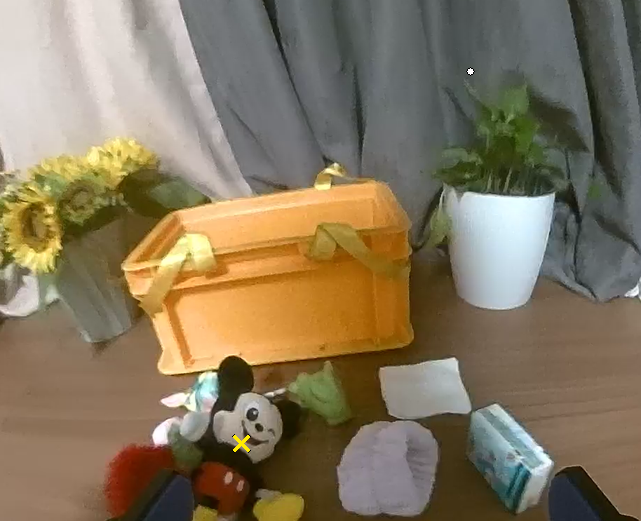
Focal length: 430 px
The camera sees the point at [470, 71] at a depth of 54.2 cm.
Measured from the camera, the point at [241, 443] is 30.8 cm away.
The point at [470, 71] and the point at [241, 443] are 54.2 cm apart.
